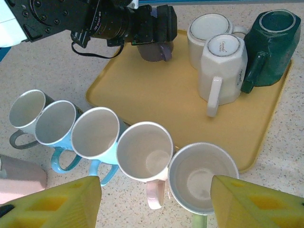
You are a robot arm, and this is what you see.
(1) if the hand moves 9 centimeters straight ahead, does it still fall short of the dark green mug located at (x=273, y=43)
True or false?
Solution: True
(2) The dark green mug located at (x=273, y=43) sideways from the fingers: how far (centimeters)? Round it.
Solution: 18 centimeters to the right
